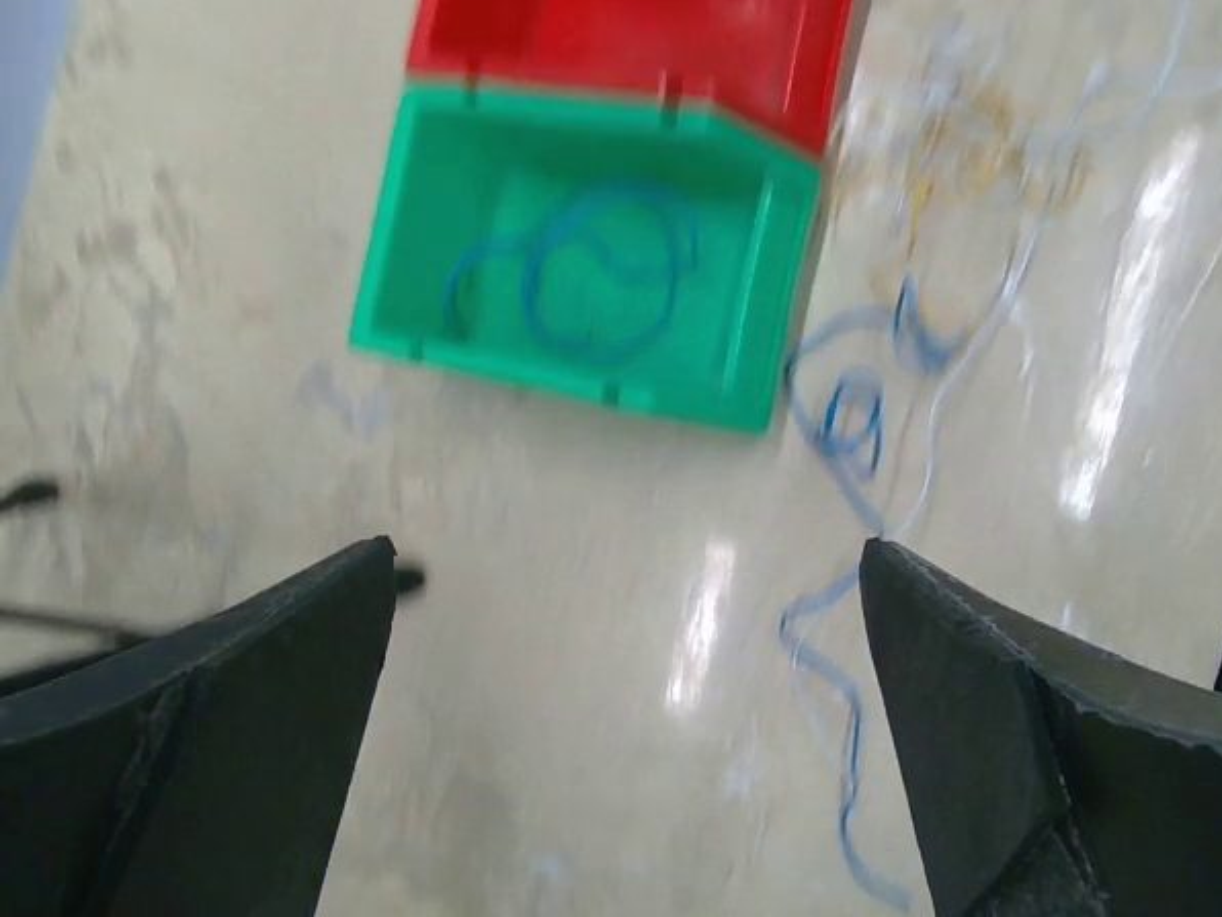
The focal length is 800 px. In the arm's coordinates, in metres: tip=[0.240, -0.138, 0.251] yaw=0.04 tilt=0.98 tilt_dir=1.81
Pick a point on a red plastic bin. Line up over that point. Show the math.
Red plastic bin: at (726, 19)
Where the gripper would land: (790, 538)
Offset right in the image ≈ -0.024 m
Offset up in the image ≈ 0.250 m
Image right, in the arm's axes = (cos(yaw), sin(yaw)) = (cos(0.04), sin(0.04)) = (0.999, 0.040)
Image up, in the arm's axes = (-sin(yaw), cos(yaw)) = (-0.040, 0.999)
Move = offset right × image right + offset up × image up = -0.024 × (0.999, 0.040) + 0.250 × (-0.040, 0.999) = (-0.034, 0.249) m
Target = tip + move = (0.240, -0.138) + (-0.034, 0.249) = (0.206, 0.111) m
Distance to move = √((-0.034)² + 0.249²) = 0.251 m
Lined up to begin with (within 0.02 m)? 0.251 ≥ 0.02, so no
